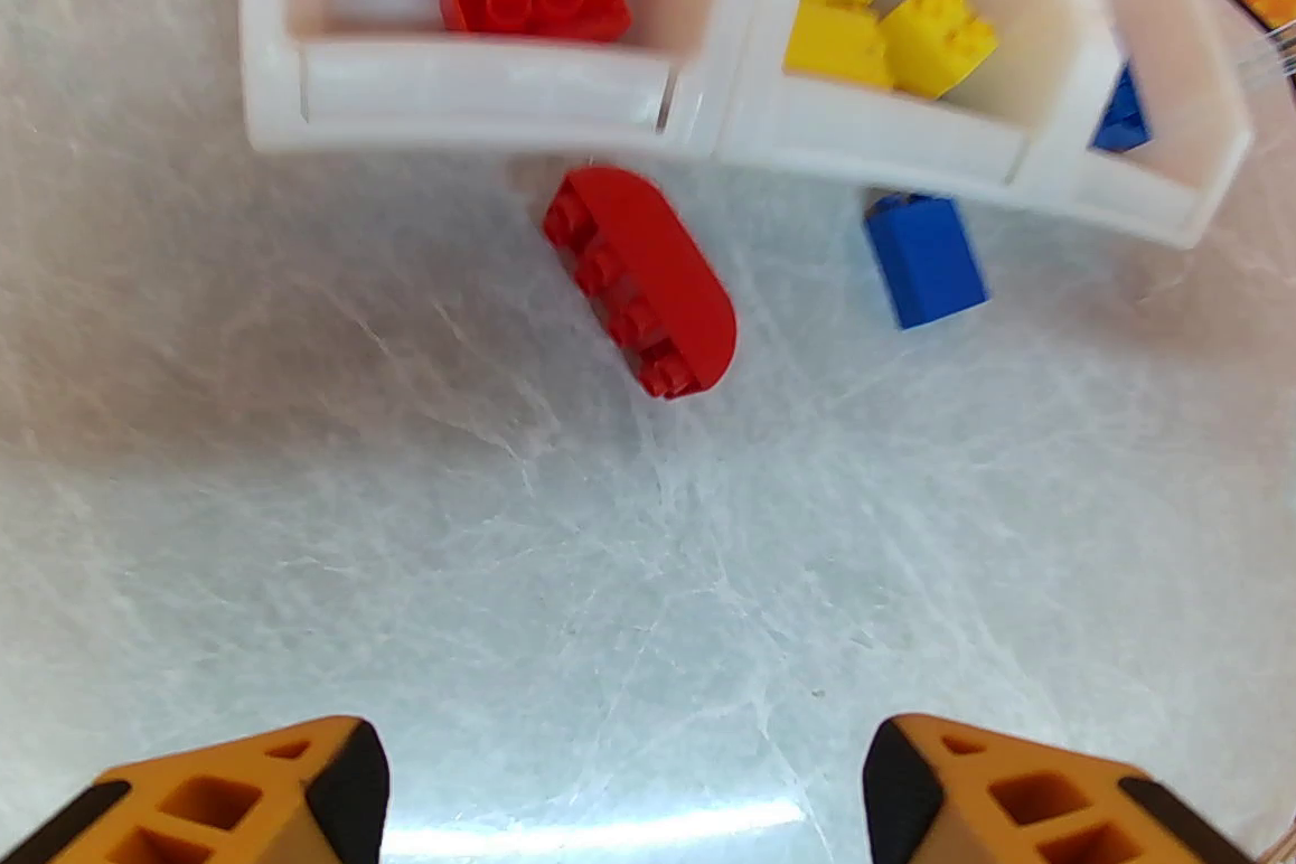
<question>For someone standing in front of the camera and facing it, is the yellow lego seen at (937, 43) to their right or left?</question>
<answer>Left</answer>
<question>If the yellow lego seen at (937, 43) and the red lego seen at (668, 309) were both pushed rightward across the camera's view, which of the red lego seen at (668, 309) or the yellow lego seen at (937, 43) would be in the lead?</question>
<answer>The yellow lego</answer>
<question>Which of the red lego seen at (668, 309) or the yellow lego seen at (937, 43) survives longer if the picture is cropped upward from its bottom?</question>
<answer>The yellow lego</answer>
